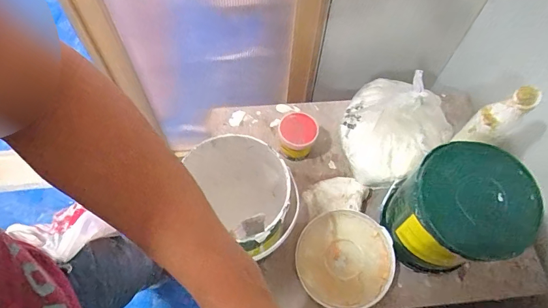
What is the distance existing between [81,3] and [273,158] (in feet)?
1.655

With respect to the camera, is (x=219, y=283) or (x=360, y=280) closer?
(x=219, y=283)

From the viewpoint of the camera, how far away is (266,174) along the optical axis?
0.660m

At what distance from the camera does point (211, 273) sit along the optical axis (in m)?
0.289

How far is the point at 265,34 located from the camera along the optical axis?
1553 mm

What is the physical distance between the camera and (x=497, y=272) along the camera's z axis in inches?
28.83

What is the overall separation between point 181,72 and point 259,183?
4.753ft

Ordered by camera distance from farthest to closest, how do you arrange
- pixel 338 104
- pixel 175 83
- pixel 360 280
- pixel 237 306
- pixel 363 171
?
pixel 175 83, pixel 338 104, pixel 363 171, pixel 360 280, pixel 237 306

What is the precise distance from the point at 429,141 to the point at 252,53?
1073mm

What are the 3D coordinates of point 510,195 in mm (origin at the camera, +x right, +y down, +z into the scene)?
(345, 60, 553)

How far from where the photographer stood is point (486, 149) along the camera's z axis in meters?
0.571

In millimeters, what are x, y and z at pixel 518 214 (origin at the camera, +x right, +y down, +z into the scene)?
(350, 86, 543)

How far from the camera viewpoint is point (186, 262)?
28.9 centimetres

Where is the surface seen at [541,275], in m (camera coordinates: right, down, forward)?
(0.505, 0.229, 0.716)

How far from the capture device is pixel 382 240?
697 mm

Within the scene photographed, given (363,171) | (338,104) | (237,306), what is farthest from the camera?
(338,104)

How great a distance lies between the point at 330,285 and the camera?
68.0cm

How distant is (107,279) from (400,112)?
0.580 m

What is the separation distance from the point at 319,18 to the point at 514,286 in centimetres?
81.6

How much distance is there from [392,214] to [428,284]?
15.8 centimetres

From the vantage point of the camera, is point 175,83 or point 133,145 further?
point 175,83

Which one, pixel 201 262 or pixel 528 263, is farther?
pixel 528 263

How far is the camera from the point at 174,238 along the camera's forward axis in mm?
292
